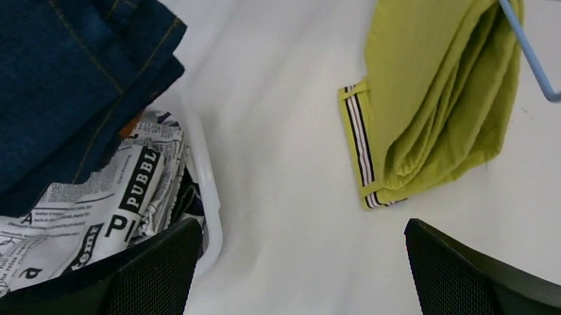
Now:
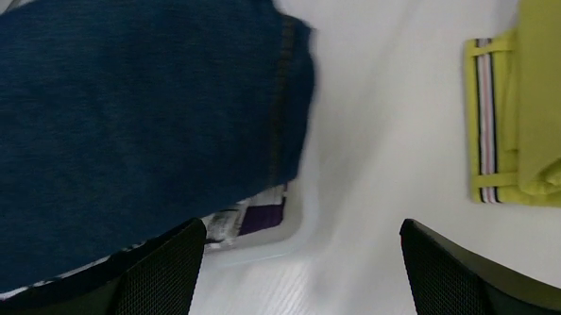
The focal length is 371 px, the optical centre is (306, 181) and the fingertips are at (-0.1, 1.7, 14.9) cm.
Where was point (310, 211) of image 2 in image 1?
[213, 236]
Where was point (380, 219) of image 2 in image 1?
[291, 240]
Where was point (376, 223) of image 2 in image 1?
[288, 244]
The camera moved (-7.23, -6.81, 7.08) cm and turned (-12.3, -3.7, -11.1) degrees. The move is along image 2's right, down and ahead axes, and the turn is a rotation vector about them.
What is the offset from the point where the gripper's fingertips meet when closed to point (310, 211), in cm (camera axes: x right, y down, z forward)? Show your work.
Same point in image 1: (213, 236)
Lens distortion: small
Corrected for the turn = (213, 236) rotated by (12.3, 3.7, 11.1) degrees = (237, 140)
Shift in x = 237 − 310 = -73 px
Pixels from centre = 237 − 306 = -69 px
Depth = (focal length × move right − pixels from centre × move ahead) / shift = (371 × (-7.23) − (-69) × 7.08) / (-73) = (-2682.33 − (-488.52)) / (-73) = -2193.81 / (-73) = 30.1 cm
Right of the camera = (x − centre x) × depth / focal length = (310 − 306) × 30.1 / 371 = 0.3 cm
Down from the camera = (y − centre y) × depth / focal length = (211 − 181) × 30.1 / 371 = 2.4 cm
From the fingertips = (right, down, depth) − fingertips = (0.3, 2.4, 30.1) − (-0.1, 1.7, 14.9) = (0.4, 0.7, 15.2) cm
Between the fingers? no
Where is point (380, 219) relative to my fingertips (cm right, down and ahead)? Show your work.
Same point in image 1: (291, 240)
Lens distortion: small
Corrected for the turn = (291, 240) rotated by (12.3, 3.7, 11.1) degrees = (312, 159)
Shift in x = 312 − 380 = -68 px
Pixels from centre = 312 − 306 = 6 px
Depth = (focal length × move right − pixels from centre × move ahead) / shift = (371 × (-7.23) − 6 × 7.08) / (-68) = (-2682.33 − 42.48) / (-68) = -2724.81 / (-68) = 40.1 cm
Right of the camera = (x − centre x) × depth / focal length = (380 − 306) × 40.1 / 371 = 8.0 cm
Down from the camera = (y − centre y) × depth / focal length = (219 − 181) × 40.1 / 371 = 4.1 cm
From the fingertips = (right, down, depth) − fingertips = (8.0, 4.1, 40.1) − (-0.1, 1.7, 14.9) = (8.1, 2.4, 25.2) cm
Between the fingers? no
